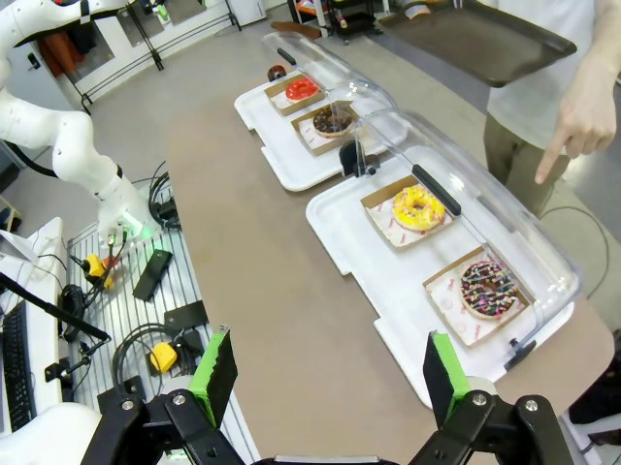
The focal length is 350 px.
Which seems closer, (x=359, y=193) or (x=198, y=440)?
(x=198, y=440)

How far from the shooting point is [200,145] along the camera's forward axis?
923mm

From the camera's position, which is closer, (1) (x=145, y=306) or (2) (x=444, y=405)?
(2) (x=444, y=405)

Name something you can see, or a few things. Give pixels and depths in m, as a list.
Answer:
- sprinkled donut (488, 288): 0.503 m

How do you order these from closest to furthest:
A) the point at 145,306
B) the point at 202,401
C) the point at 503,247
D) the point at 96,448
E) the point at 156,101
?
1. the point at 96,448
2. the point at 202,401
3. the point at 503,247
4. the point at 145,306
5. the point at 156,101

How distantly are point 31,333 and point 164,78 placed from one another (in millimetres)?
3182

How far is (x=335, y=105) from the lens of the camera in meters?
0.639

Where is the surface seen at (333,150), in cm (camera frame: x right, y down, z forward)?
(4.9, -20.2, 77.1)

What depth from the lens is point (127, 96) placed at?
10.628 ft

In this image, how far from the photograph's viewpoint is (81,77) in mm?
3230

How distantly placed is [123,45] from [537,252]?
4.376 m

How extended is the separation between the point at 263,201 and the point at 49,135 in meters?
0.579

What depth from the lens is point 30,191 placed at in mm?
2961

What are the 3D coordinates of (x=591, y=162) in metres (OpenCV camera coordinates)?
(1.694, -0.476, 1.614)

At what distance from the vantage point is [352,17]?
9.082ft

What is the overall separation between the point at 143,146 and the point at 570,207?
2971 mm

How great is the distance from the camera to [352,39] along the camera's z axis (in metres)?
2.828

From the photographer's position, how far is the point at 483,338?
484 mm
